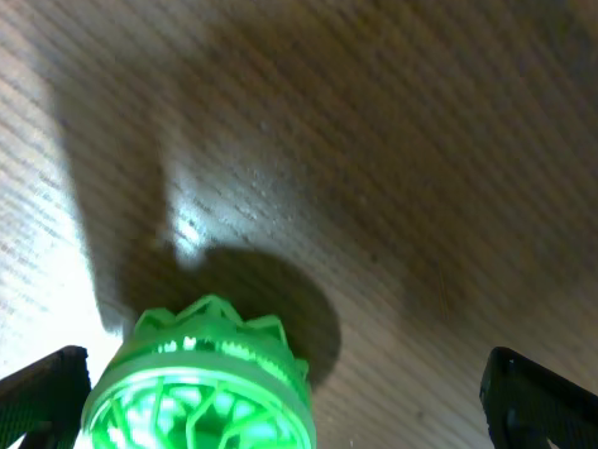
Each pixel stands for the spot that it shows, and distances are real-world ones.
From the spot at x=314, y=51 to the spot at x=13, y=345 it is 10.5 cm.
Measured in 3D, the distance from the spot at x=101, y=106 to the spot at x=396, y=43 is 5.7 cm.
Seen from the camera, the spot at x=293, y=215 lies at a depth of 9.0 cm.
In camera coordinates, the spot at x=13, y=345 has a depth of 10.4 cm.
